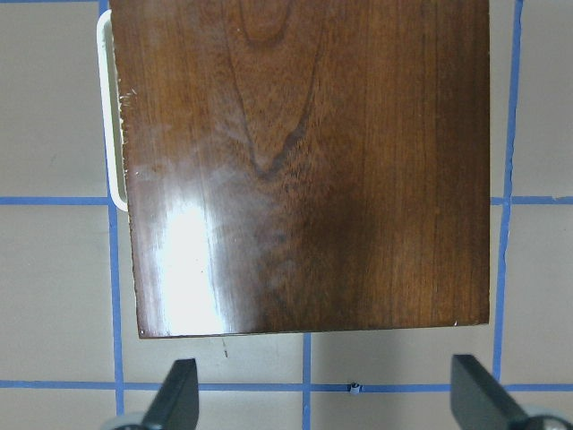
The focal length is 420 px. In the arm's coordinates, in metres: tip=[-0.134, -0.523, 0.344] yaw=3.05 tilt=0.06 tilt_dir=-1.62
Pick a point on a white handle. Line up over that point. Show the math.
White handle: at (116, 172)
Where the gripper would land: (308, 284)
Error right in the picture ≈ -0.158 m
Error up in the picture ≈ 0.088 m
Picture right, in the arm's axes = (cos(yaw), sin(yaw)) = (cos(3.05), sin(3.05)) = (-0.996, 0.091)
Picture up, in the arm's axes = (-sin(yaw), cos(yaw)) = (-0.091, -0.996)
Move = error right × picture right + error up × picture up = -0.158 × (-0.996, 0.091) + 0.088 × (-0.091, -0.996) = (0.149, -0.102) m
Goal = tip + move = (-0.134, -0.523) + (0.149, -0.102) = (0.015, -0.625) m
Distance to move = √(0.149² + (-0.102)²) = 0.181 m
Lined up before the move (within 0.02 m)? 0.181 ≥ 0.02, so no
